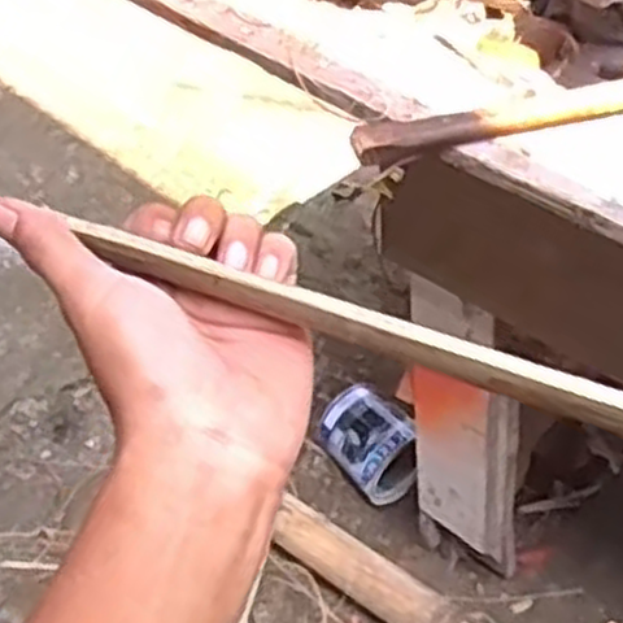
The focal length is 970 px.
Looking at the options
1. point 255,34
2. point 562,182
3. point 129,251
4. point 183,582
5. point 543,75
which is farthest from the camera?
point 255,34

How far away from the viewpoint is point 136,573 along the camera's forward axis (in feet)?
1.056

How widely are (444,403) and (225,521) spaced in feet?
2.462

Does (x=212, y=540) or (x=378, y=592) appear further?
(x=378, y=592)

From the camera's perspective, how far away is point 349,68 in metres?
0.776

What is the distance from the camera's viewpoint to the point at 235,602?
337 mm

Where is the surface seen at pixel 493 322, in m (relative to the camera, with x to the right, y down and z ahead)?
(0.172, 0.010, 0.909)

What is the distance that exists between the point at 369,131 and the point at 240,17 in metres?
0.221

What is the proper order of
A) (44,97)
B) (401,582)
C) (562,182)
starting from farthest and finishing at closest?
(44,97) → (401,582) → (562,182)

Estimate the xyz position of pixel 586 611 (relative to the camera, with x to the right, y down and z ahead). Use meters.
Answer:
(0.330, 0.358, 1.180)

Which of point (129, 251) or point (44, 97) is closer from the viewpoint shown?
point (129, 251)

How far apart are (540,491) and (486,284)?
49.7cm

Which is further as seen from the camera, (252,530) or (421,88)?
(421,88)

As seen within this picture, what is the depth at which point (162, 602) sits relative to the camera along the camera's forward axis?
32.3 centimetres

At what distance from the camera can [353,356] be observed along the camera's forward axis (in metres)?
1.561

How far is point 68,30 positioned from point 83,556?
2122 mm

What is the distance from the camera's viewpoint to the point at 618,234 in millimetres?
610

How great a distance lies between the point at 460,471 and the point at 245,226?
2.558 feet

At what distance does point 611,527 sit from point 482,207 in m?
0.590

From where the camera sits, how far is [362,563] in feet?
3.980

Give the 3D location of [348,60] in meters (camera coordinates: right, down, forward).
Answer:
(0.030, -0.205, 0.782)

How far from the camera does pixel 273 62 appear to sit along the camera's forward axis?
0.786 meters

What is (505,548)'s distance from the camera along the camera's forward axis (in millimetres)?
1175
